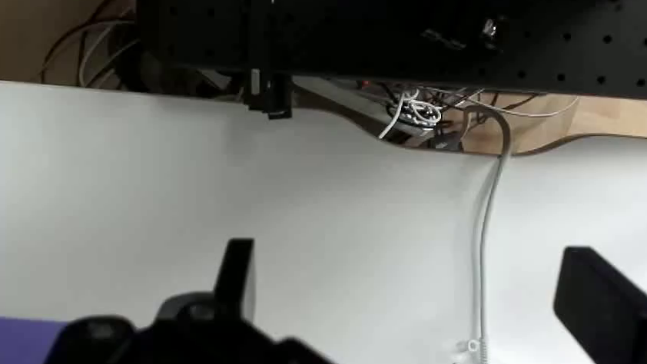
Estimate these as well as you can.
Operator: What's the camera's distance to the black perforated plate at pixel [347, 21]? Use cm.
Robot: Approx. 47.4 cm
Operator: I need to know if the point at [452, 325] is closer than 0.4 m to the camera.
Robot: No
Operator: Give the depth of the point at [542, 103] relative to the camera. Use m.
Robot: Approx. 0.556 m
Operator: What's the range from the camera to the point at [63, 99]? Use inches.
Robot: Approx. 22.0 in
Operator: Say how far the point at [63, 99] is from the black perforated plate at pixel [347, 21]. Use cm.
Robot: Approx. 29.8 cm
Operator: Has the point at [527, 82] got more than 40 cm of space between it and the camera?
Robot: Yes
